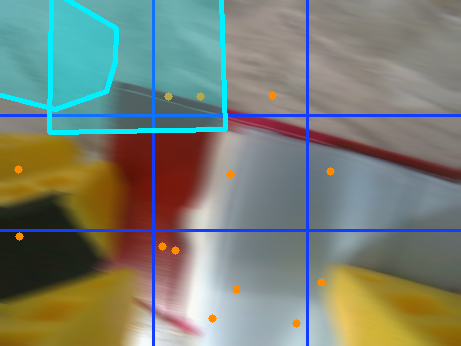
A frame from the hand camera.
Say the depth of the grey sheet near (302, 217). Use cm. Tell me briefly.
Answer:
About 9.5 cm from the camera.
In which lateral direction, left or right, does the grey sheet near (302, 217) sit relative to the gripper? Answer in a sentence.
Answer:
I'm going with right.
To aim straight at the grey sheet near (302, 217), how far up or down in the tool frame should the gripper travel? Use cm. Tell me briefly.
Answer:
Approximately 1.8 cm up.
